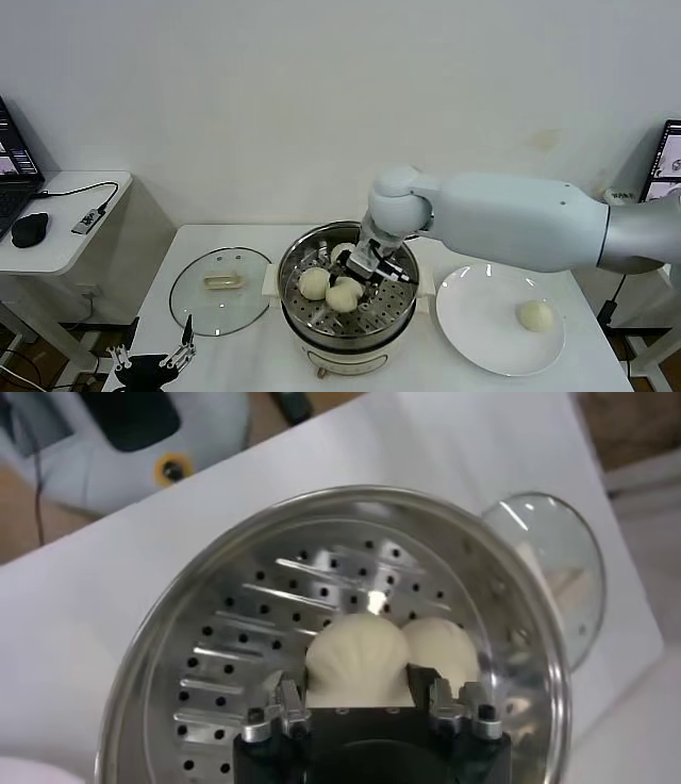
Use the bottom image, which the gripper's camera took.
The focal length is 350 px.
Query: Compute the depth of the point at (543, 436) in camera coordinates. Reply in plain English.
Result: The point at (543, 436) sits 536mm from the camera.
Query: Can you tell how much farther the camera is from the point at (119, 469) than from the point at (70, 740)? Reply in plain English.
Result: Taking the point at (70, 740) as the reference, the point at (119, 469) is farther away by 439mm.
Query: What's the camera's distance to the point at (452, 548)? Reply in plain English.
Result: The camera is separated from the point at (452, 548) by 277mm.
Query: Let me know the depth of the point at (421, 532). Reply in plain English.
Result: The distance from the camera to the point at (421, 532) is 278mm.
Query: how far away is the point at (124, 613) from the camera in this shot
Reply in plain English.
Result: In this image, the depth of the point at (124, 613) is roughly 355mm.
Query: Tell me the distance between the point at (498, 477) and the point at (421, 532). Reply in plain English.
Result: The point at (498, 477) and the point at (421, 532) are 312mm apart.
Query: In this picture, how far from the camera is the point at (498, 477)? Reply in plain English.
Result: The point at (498, 477) has a depth from the camera of 512mm.
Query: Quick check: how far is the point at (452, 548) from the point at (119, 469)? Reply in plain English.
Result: The distance separating the point at (452, 548) and the point at (119, 469) is roughly 811mm.
